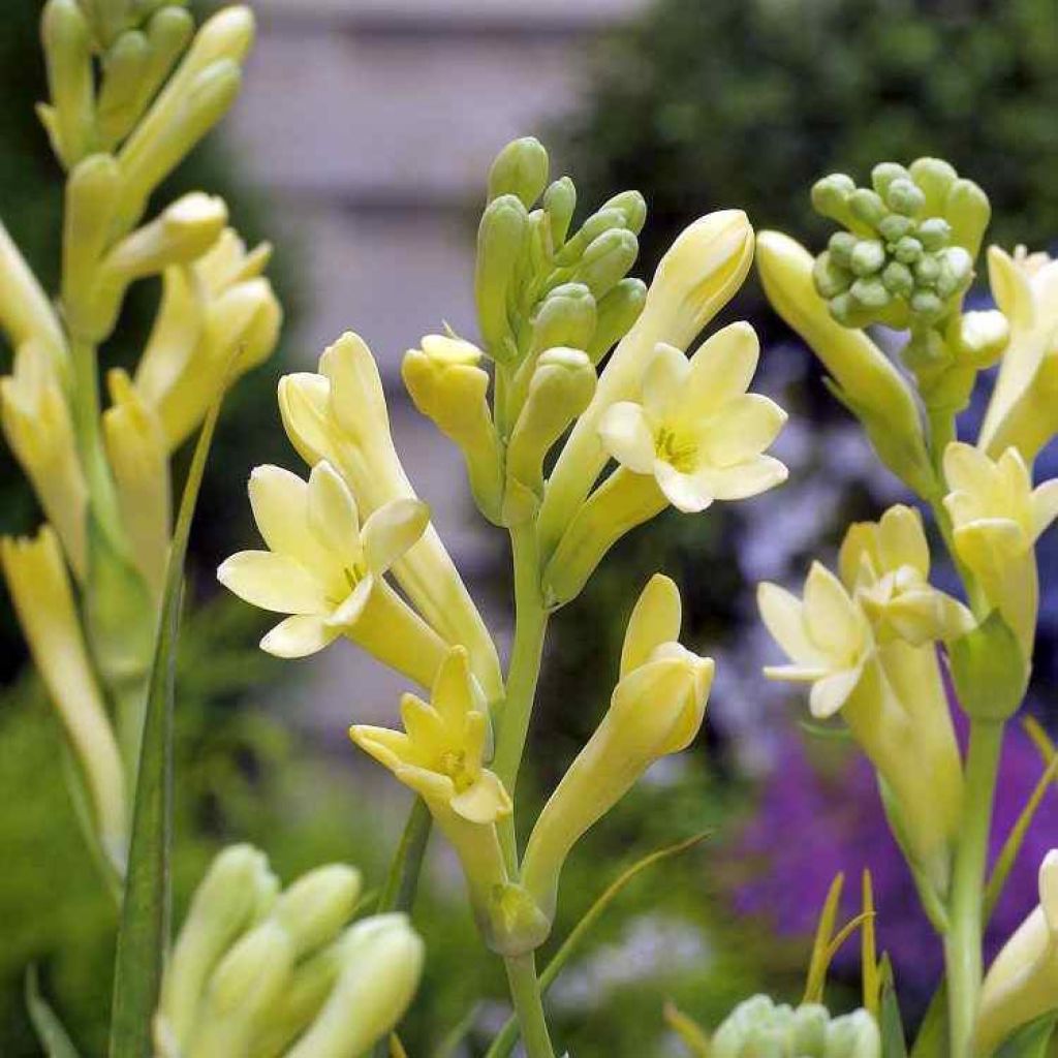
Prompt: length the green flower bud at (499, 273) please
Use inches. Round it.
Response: around 1 in

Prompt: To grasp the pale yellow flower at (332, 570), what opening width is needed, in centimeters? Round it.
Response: around 3 cm

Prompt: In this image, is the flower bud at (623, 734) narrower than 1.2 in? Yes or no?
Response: yes

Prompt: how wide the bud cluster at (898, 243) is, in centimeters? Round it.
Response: around 3 cm

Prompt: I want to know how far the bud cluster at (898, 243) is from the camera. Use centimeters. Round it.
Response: around 55 cm

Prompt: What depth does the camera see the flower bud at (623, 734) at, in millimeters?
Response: around 511 mm

